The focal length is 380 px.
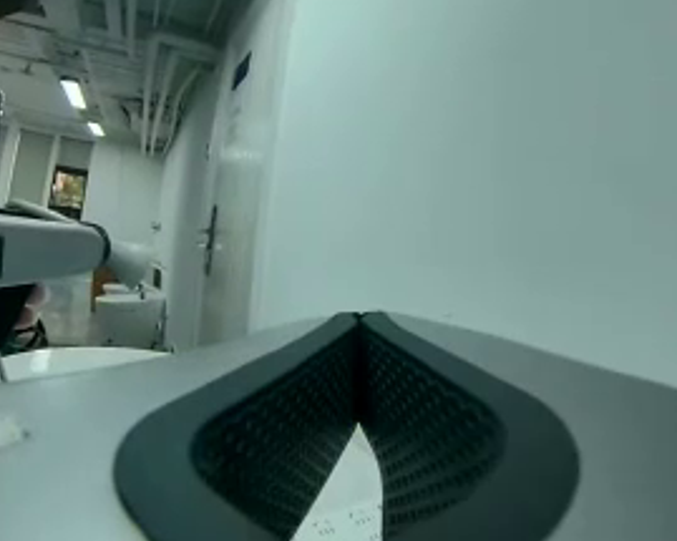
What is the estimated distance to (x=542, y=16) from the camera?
298mm

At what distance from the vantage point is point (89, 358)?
0.804m

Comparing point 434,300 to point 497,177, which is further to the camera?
point 434,300

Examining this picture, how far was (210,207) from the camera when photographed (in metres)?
1.782

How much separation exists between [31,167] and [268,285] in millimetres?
4339

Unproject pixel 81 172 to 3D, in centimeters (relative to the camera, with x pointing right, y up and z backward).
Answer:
(-277.3, 86.2, -363.7)

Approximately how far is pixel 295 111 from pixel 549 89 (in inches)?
27.18

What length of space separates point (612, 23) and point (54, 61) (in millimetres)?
3734

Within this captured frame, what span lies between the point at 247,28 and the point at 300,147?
1.038 meters

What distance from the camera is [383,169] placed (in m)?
0.567

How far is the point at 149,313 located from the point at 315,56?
3.061 m

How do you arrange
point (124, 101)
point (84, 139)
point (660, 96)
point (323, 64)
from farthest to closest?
point (84, 139)
point (124, 101)
point (323, 64)
point (660, 96)

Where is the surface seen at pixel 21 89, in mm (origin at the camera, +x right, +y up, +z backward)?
(-3294, 1532, -2973)

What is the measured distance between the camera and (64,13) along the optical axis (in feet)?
5.795

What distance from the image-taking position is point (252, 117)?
1.240 metres

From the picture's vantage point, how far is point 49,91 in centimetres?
296.9

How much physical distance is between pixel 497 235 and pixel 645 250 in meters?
0.154

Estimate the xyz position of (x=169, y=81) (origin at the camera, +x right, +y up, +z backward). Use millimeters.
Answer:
(-1307, 1328, -2495)

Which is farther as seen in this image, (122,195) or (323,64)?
(122,195)

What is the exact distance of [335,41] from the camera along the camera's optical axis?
698 millimetres

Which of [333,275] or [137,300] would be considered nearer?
[333,275]

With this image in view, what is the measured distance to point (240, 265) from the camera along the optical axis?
4.201ft

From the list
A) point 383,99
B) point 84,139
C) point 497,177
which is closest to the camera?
point 497,177
